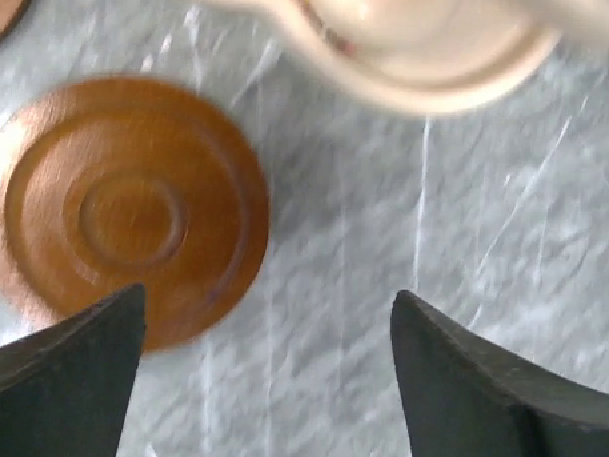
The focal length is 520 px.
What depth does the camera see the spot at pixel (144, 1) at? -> Close to 196 mm.
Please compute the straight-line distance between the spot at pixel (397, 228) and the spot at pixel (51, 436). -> Around 184 mm.
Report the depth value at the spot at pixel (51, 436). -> About 91 mm from the camera.
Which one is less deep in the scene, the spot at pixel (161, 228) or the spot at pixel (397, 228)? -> It looks like the spot at pixel (161, 228) is nearer.
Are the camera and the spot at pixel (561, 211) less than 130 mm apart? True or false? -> False.
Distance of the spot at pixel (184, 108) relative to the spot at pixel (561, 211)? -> I get 201 mm.
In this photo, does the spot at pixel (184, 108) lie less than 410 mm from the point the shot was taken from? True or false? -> True.
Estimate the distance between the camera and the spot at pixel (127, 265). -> The depth is 203 mm.
